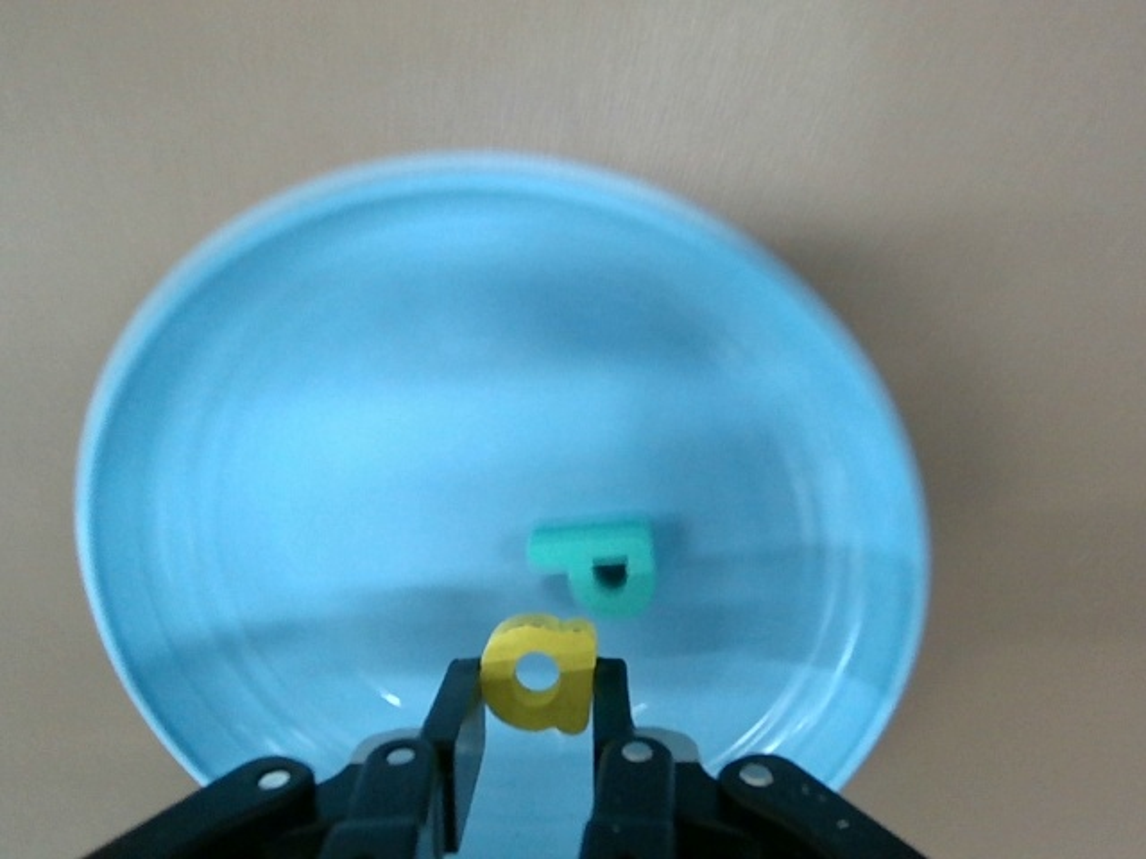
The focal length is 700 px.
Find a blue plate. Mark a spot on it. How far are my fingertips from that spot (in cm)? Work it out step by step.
Where the fingertips would meet: at (535, 699), depth ≈ 16.4 cm
Blue plate: at (269, 446), depth ≈ 16.8 cm
Forward = object depth - fingertip depth = 16.8 - 16.4 = 0.4 cm
Right of the fingertips ≈ -6.5 cm
Down from the fingertips ≈ -6.0 cm
Straight-line distance = √(forward² + right² + down²) = √(0.4² + (-6.5)² + (-6.0)²) = 8.9 cm
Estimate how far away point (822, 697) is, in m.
0.17
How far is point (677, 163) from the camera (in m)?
0.15
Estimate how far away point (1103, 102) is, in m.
0.14
